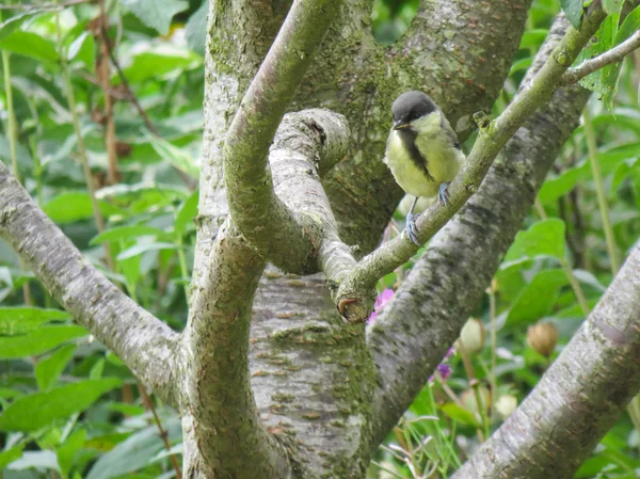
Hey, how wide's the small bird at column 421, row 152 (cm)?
5.7 centimeters

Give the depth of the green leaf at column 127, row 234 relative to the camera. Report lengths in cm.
106.4 centimeters

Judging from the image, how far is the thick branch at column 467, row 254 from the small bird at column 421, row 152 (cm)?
9.1 centimeters

